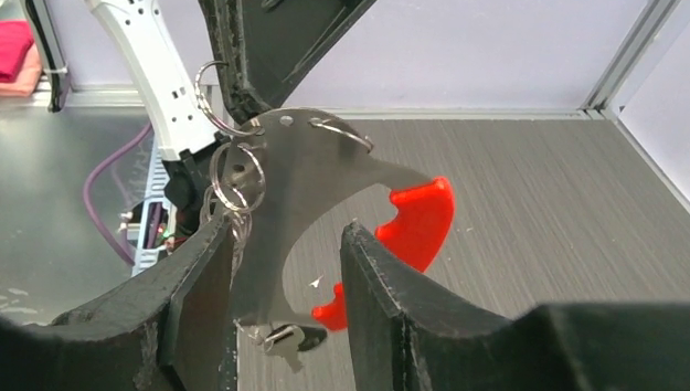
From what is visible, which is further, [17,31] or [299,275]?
[17,31]

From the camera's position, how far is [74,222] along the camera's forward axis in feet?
1.983

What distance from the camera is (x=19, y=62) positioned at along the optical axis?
75.3cm

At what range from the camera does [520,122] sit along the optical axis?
901mm

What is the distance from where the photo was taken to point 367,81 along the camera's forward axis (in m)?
0.889

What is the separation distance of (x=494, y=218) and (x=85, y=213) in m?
0.582

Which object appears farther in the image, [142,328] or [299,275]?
[299,275]

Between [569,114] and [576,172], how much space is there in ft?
0.564

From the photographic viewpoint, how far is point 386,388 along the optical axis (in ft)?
0.257

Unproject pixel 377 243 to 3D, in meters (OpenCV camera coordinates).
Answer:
(0.008, 0.012, 0.122)

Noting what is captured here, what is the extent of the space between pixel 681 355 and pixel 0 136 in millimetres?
861

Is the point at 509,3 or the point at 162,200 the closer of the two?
the point at 162,200

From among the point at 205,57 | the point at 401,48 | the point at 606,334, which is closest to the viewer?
the point at 606,334

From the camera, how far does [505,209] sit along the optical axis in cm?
74.6

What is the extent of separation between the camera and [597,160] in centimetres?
85.7

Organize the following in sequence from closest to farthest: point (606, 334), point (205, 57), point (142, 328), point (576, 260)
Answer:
1. point (606, 334)
2. point (142, 328)
3. point (576, 260)
4. point (205, 57)

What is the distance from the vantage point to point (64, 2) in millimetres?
670

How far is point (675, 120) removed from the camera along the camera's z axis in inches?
33.89

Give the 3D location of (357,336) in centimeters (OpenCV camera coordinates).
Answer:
(0.2, 3.2, 11.1)

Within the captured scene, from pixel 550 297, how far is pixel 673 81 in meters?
0.486

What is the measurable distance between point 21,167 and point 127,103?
7.90 inches

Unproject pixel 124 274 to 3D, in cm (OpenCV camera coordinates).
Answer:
(-27.3, 9.8, 56.9)

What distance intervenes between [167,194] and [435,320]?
53.3cm
